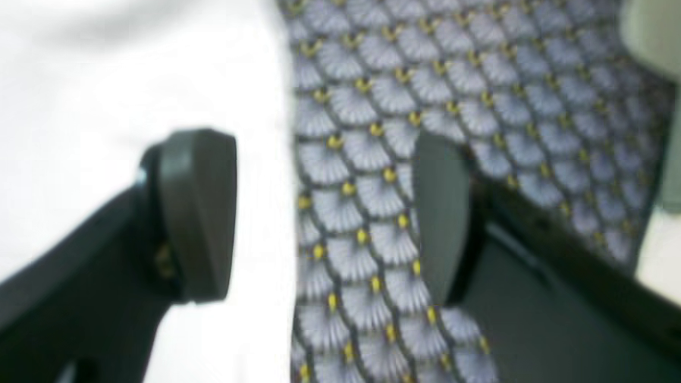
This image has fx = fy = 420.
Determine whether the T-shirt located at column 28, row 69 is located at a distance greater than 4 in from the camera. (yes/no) yes
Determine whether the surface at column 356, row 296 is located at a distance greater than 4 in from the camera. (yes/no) yes
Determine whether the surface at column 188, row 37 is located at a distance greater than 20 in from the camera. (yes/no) no
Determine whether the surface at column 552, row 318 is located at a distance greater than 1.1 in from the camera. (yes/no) yes
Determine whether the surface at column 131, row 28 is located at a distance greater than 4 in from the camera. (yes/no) yes
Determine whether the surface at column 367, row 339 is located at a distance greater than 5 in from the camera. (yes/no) yes
